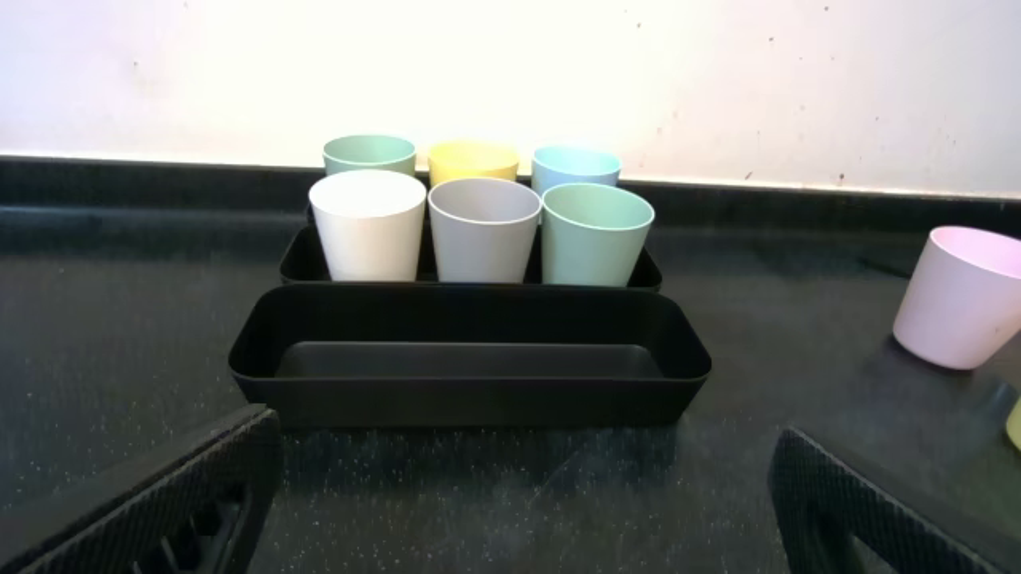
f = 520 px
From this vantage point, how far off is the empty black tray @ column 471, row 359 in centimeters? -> roughly 34 cm
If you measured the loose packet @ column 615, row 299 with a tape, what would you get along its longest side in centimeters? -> There isn't a loose packet in this view.
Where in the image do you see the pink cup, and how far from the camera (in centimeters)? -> column 961, row 298, 35 cm
